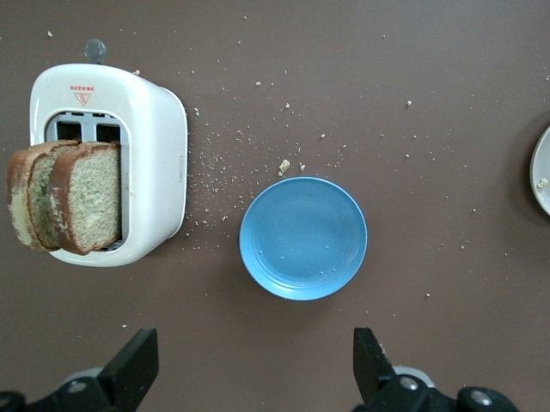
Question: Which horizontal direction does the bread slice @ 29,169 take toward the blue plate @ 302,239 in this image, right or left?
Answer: right

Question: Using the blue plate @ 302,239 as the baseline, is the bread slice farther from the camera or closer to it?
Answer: closer

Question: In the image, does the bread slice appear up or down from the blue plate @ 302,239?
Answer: up

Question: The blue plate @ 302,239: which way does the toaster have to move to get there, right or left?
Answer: right

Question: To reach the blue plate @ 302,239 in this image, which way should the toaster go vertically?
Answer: down

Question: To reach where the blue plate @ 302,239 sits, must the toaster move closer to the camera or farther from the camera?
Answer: farther

